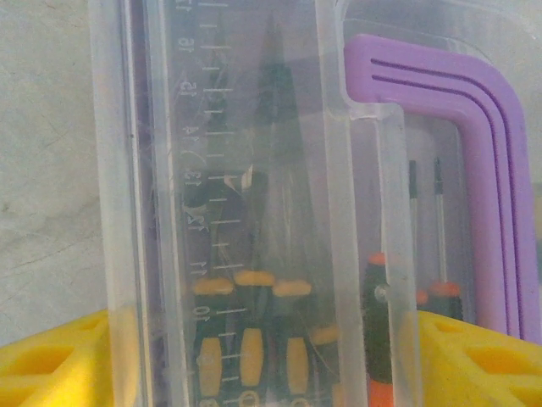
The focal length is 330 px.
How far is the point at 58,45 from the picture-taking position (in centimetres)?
17.7

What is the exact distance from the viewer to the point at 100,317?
0.09 metres

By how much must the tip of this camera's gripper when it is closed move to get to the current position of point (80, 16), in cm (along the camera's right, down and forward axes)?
(-10.2, -13.8, 8.7)

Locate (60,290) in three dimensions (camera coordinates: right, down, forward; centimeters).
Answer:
(-10.9, 4.6, 17.5)

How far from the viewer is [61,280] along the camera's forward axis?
175 millimetres

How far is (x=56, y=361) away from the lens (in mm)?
69

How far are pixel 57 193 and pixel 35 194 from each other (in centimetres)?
1.0

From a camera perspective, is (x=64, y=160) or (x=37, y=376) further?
(x=64, y=160)

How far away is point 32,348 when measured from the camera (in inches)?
2.76

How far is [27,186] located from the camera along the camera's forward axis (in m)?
0.17

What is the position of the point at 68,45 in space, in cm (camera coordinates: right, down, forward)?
(-10.7, -8.6, 17.8)

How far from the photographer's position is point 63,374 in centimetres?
6.1

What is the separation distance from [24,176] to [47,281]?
0.06 meters

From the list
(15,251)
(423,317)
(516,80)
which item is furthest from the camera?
(516,80)

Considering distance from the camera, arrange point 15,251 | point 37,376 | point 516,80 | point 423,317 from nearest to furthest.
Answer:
point 37,376
point 423,317
point 15,251
point 516,80

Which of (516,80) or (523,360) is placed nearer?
(523,360)

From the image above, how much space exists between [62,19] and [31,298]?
0.490 ft

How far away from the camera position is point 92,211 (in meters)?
0.18

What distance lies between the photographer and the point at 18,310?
0.17 meters

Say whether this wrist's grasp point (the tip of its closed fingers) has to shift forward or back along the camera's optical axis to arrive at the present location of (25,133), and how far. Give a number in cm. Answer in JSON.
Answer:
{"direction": "forward", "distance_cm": 7.9}

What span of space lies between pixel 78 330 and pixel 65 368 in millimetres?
17

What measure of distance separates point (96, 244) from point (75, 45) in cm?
10.9

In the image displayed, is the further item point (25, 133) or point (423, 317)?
point (25, 133)

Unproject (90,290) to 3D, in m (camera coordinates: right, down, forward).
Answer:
(-0.095, 0.046, 0.179)

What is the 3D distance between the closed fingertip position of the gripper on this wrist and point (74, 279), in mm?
134

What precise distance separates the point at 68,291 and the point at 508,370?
0.19 meters

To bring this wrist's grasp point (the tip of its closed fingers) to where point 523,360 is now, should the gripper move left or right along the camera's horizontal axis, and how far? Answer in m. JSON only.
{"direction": "right", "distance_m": 0.052}
